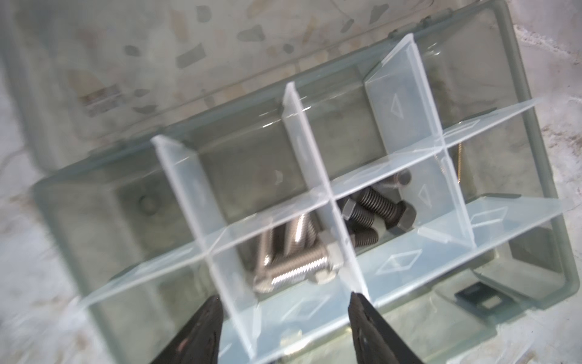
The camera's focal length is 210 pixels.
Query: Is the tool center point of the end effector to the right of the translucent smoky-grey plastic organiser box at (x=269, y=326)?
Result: Yep
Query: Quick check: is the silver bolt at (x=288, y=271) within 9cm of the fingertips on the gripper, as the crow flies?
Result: Yep
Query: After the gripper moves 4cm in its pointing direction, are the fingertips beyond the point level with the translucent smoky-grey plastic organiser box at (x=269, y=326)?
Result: Yep
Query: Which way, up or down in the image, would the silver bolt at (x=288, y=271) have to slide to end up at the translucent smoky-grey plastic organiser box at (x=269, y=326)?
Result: Down
